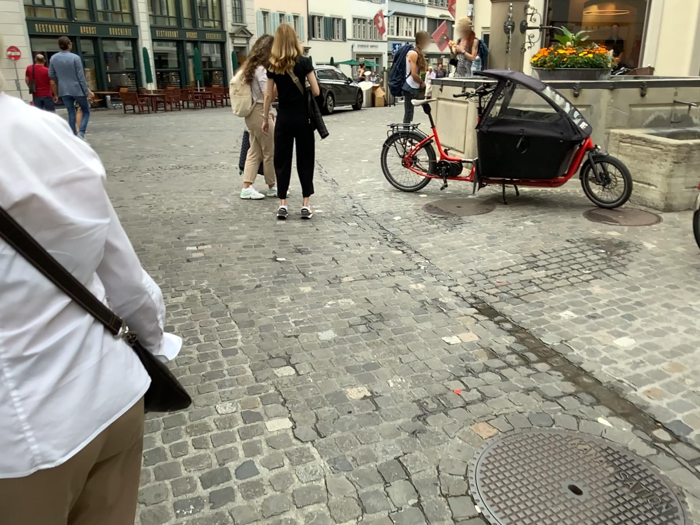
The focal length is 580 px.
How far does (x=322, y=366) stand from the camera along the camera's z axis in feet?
9.38

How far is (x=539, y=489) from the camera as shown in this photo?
203 centimetres

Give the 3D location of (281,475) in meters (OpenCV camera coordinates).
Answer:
(-0.23, 0.77, 2.10)

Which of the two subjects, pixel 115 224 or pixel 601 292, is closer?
pixel 115 224

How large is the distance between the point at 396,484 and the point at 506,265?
2.46 m

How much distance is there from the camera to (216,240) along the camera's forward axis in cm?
483

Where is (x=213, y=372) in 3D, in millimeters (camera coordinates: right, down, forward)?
(-632, 527, 2807)

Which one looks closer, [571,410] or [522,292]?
[571,410]

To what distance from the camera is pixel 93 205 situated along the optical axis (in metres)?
0.91

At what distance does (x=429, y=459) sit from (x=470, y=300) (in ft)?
5.26

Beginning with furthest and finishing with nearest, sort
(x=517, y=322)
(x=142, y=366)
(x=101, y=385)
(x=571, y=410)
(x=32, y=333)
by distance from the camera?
(x=517, y=322) → (x=571, y=410) → (x=142, y=366) → (x=101, y=385) → (x=32, y=333)

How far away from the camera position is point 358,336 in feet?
10.4

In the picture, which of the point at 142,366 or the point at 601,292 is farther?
the point at 601,292

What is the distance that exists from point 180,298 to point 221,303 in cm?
29

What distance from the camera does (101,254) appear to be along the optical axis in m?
0.93

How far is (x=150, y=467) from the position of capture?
7.03ft

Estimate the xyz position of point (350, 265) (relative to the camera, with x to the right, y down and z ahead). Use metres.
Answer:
(0.04, 0.02, 4.29)

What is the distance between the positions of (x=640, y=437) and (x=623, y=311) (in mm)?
1241

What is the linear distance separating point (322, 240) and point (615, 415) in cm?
286

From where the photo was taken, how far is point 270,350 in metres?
3.03

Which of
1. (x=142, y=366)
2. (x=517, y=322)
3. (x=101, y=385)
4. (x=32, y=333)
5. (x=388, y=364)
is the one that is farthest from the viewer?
(x=517, y=322)

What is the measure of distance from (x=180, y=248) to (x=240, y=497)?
9.71ft

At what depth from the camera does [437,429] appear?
237 cm
